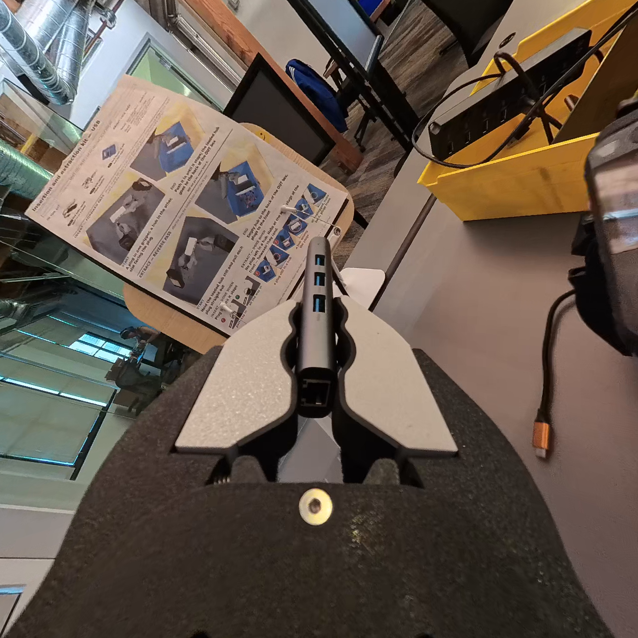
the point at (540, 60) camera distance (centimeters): 29.9
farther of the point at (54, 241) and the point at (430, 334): point at (54, 241)
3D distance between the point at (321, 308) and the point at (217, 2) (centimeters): 331.3
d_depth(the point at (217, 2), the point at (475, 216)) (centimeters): 173.2
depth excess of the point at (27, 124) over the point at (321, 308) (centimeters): 221.3
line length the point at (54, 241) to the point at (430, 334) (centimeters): 703.1
